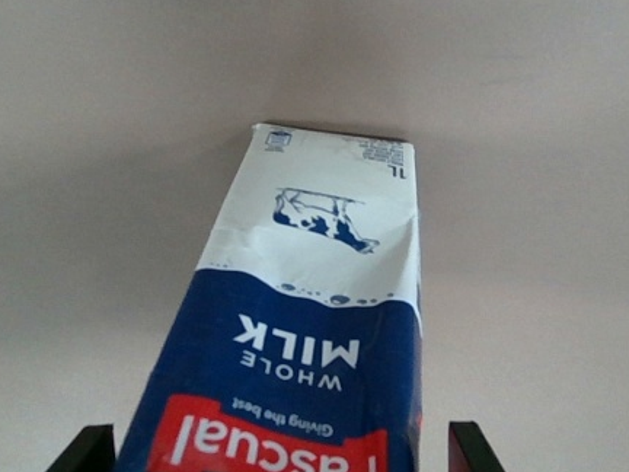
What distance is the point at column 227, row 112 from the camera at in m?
0.261
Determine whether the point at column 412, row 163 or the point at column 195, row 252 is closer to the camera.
point at column 412, row 163
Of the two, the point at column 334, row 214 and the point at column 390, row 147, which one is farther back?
point at column 390, row 147
